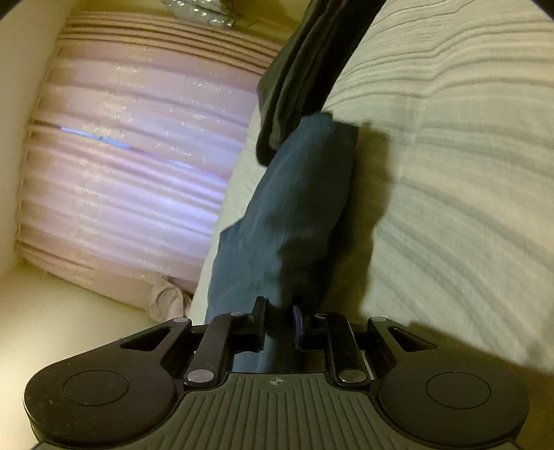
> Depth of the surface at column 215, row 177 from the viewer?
1.81 m
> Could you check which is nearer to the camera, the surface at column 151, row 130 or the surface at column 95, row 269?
the surface at column 151, row 130
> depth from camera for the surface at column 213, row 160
1.76 m
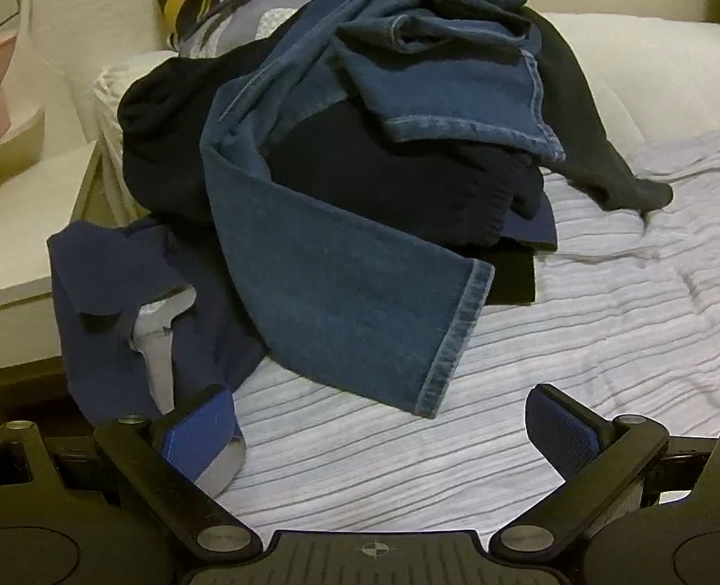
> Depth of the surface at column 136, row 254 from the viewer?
0.49 m
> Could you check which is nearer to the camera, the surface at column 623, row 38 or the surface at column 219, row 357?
the surface at column 219, row 357
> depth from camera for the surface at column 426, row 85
0.41 m
